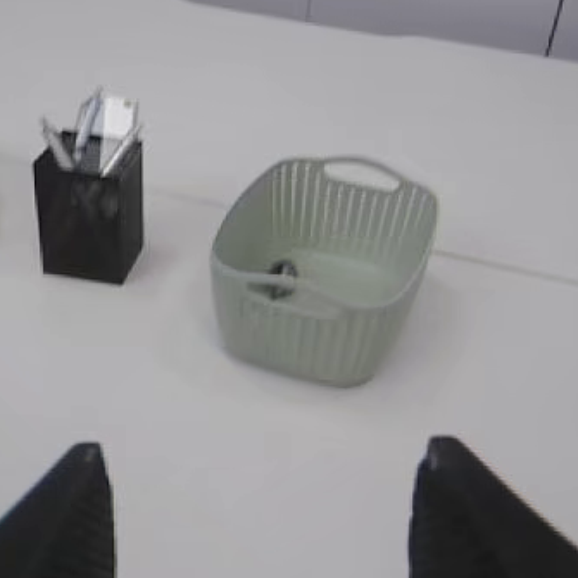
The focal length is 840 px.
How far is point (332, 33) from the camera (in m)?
1.294
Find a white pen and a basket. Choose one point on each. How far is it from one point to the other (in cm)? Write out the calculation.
White pen: at (135, 133), depth ≈ 72.2 cm
Basket: at (320, 257), depth ≈ 78.0 cm
Offset across the image ≈ 19.2 cm
Depth offset = 78.0 − 72.2 = 5.8 cm
Distance = √(offset across the image² + depth offset²) = √(19.2² + 5.8²) = 20.1 cm
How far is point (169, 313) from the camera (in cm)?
70.2
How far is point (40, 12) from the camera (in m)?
1.272
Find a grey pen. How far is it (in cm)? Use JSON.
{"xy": [88, 113], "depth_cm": 71.9}
